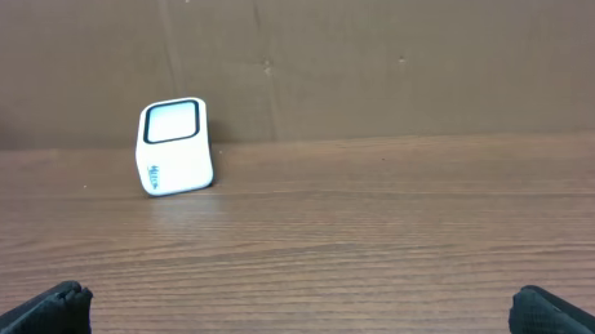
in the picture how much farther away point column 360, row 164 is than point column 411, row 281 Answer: 20.1 cm
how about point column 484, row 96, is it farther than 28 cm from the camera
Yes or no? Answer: yes
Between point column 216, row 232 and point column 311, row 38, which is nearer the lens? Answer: point column 216, row 232
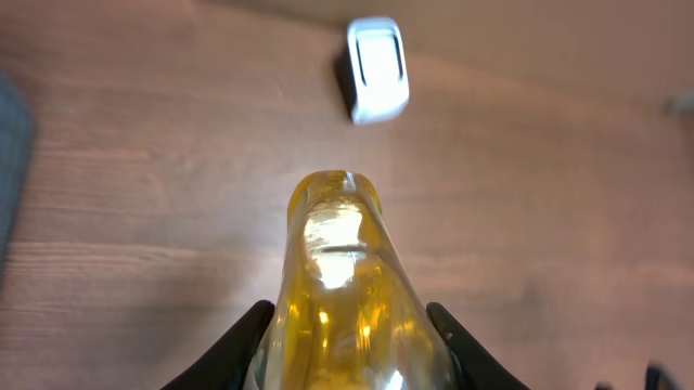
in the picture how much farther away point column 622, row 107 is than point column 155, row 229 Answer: 37.5 cm
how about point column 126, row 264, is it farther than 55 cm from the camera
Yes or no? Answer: no
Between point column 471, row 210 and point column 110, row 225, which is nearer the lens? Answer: point column 110, row 225
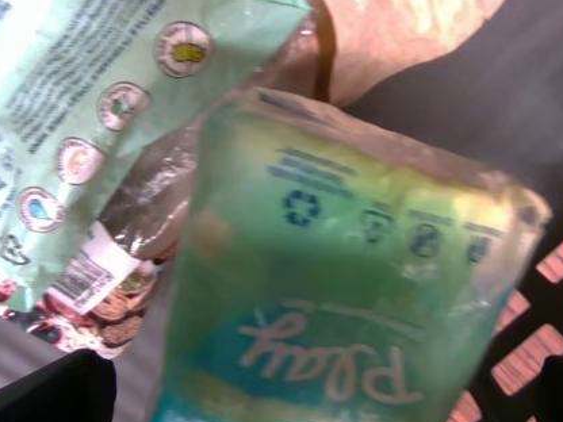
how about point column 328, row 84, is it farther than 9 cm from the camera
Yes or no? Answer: yes
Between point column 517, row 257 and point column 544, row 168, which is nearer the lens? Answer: point column 517, row 257
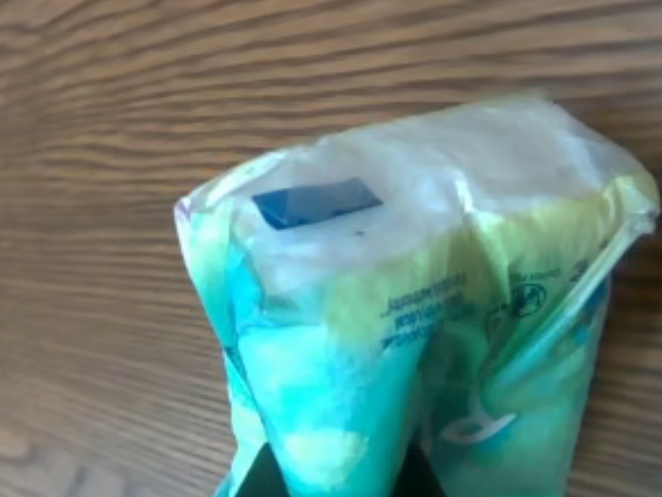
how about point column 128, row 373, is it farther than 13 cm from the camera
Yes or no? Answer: yes
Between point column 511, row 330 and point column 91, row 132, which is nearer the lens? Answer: point column 511, row 330
